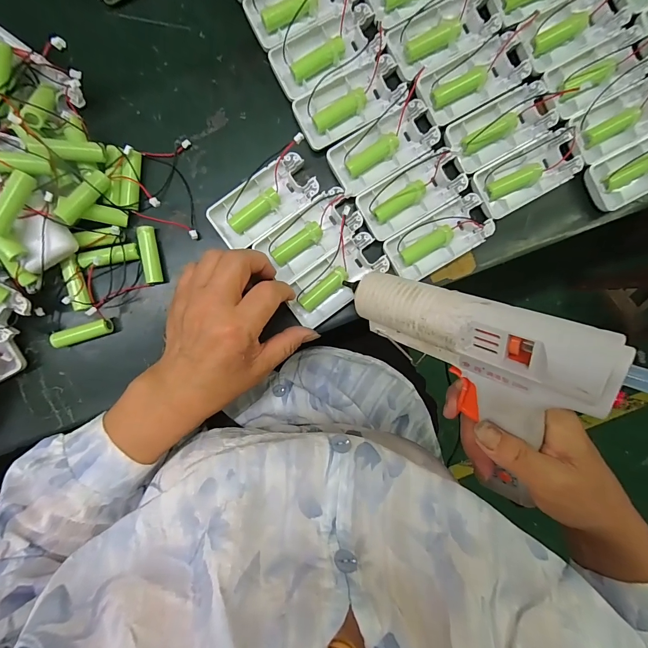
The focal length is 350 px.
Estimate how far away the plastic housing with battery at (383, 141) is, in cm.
30.3
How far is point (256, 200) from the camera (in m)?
0.297
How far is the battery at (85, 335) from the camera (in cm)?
30.8
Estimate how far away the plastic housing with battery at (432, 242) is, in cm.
31.0
